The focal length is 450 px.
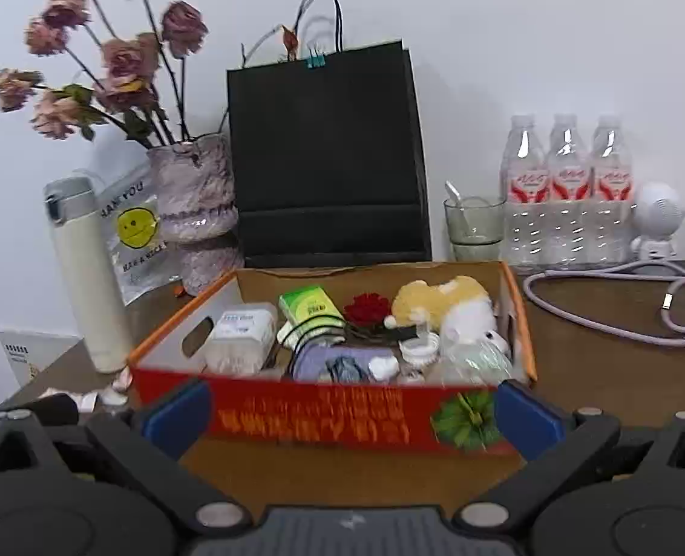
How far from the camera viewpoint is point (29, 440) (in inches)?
2.60

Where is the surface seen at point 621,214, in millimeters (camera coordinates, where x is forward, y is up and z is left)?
(541, 90, -391)

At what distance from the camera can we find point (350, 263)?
594 mm

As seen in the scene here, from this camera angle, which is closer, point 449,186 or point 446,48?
point 446,48

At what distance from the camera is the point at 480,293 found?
0.445m

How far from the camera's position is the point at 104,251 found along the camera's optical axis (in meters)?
0.460

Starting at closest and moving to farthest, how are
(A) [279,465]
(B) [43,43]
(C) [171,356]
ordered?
(A) [279,465], (C) [171,356], (B) [43,43]

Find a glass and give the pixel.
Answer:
[474, 228]

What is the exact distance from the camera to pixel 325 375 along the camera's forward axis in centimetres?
41.5

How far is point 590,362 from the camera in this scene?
15.19 inches

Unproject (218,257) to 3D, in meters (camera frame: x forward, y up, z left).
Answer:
(0.659, 0.031, 0.186)

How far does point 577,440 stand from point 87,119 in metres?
0.662

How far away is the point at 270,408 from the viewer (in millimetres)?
327

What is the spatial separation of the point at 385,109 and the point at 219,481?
1.425 feet

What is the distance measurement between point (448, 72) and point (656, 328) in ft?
1.415

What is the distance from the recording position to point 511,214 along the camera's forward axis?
586 millimetres

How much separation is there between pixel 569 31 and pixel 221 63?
52.6 cm

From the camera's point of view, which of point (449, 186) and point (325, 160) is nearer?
point (325, 160)

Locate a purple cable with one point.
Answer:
[626, 301]
